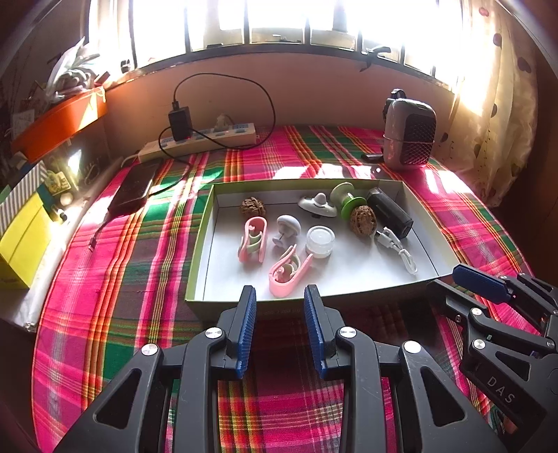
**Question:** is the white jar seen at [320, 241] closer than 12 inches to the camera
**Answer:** yes

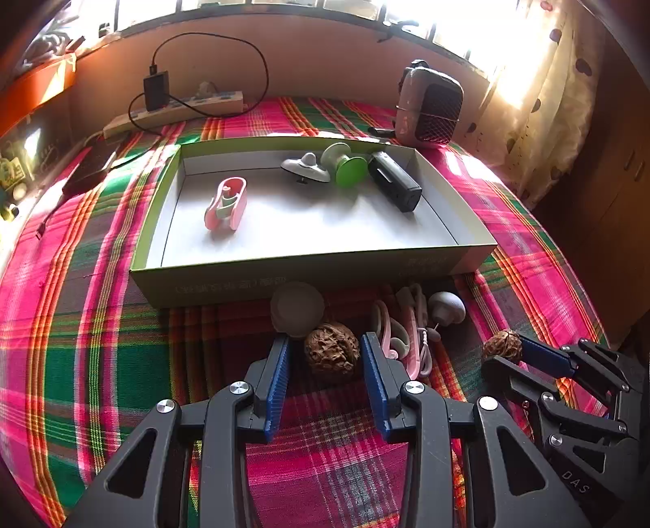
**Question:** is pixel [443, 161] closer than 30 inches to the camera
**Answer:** yes

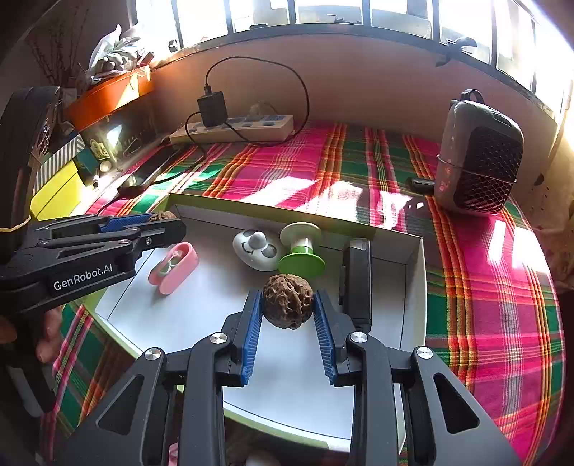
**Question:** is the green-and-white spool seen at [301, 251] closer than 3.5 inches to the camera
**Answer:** no

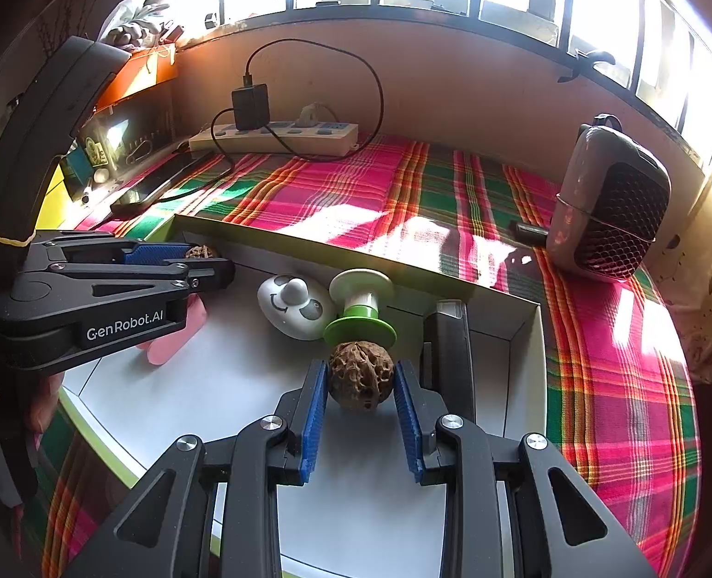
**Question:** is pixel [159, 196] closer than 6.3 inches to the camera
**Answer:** no

